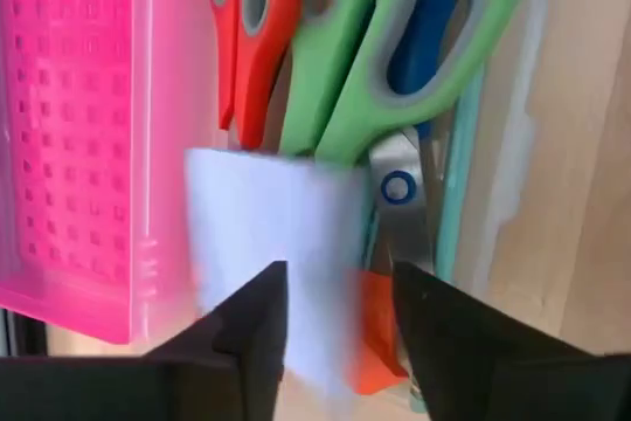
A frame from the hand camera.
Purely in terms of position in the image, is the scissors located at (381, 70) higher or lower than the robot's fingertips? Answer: higher
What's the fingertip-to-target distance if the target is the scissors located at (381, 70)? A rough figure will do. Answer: 59 mm
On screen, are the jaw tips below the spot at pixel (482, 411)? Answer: no
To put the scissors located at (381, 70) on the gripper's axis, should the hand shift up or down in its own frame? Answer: up
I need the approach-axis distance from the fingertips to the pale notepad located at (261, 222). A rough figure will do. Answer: 21 mm
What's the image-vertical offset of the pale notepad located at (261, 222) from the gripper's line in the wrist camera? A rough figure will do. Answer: 9 mm up
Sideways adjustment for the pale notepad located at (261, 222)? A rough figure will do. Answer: 26 mm left
